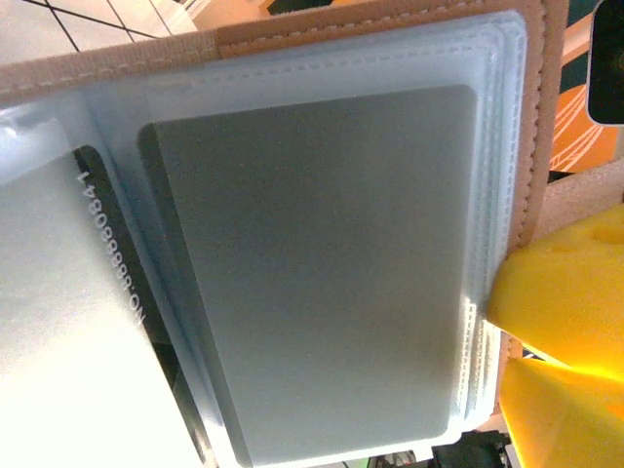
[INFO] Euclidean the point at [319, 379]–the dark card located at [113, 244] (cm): 6
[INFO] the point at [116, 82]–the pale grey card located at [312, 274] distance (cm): 5
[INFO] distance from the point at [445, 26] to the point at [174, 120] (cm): 5
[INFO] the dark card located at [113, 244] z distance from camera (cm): 8
